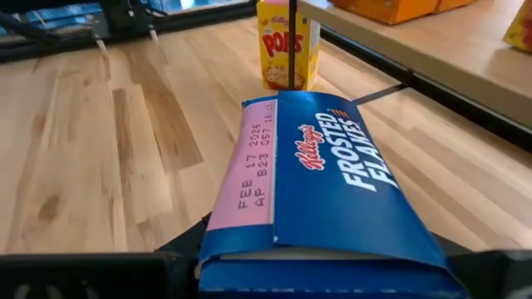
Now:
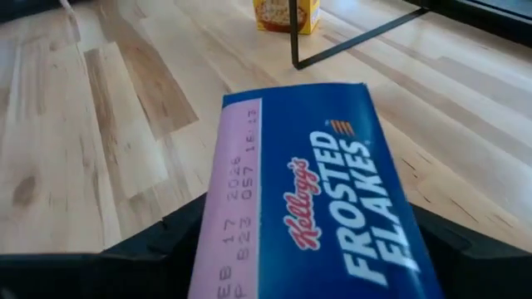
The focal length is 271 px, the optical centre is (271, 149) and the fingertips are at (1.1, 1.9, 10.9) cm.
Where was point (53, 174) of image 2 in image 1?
[75, 196]
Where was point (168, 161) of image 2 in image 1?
[174, 194]
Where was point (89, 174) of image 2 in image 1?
[106, 199]
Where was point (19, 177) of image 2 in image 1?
[45, 196]
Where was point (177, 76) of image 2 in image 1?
[189, 120]
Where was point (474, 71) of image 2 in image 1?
[437, 143]
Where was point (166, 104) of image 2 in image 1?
[177, 144]
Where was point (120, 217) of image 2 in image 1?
[129, 239]
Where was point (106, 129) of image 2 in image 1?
[125, 160]
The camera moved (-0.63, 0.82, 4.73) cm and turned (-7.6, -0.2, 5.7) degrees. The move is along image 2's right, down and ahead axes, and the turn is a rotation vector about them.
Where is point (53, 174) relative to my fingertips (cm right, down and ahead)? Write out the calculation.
In image 1: (75, 196)
Lens distortion: small
Without the rotation = (75, 196) rotated by (7.6, 0.2, -5.7) degrees = (84, 178)
Parallax in x = 84 − 53 = 31 px
Pixels from centre = 84 − 271 = -187 px
Depth = (focal length × move right − pixels from centre × move ahead) ÷ parallax = (271 × (-0.63) − (-187) × 4.73) ÷ 31 = (-170.73 − (-884.51)) ÷ 31 = 713.78 ÷ 31 = 23.0 cm
Right of the camera ≈ -18.8 cm
Down from the camera ≈ 2.1 cm
Offset = (right, down, depth) − fingertips = (-18.8, 2.1, 23.0) − (1.1, 1.9, 10.9) = (-19.9, 0.2, 12.1) cm
Between the fingers? no
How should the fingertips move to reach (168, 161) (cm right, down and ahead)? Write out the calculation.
In image 1: (174, 194)
Lens distortion: small
Without the rotation = (174, 194) rotated by (7.6, 0.2, -5.7) degrees = (180, 167)
Parallax in x = 180 − 168 = 12 px
Pixels from centre = 180 − 271 = -91 px
Depth = (focal length × move right − pixels from centre × move ahead) ÷ parallax = (271 × (-0.63) − (-91) × 4.73) ÷ 12 = (-170.73 − (-430.43)) ÷ 12 = 259.7 ÷ 12 = 21.6 cm
Right of the camera = (x − centre x) × depth ÷ focal length = (168 − 271) × 21.6 ÷ 271 = -8.2 cm
Down from the camera = (y − centre y) × depth ÷ focal length = (161 − 149) × 21.6 ÷ 271 = 1.0 cm
Offset = (right, down, depth) − fingertips = (-8.2, 1.0, 21.6) − (1.1, 1.9, 10.9) = (-9.3, -0.9, 10.7) cm
Between the fingers? no
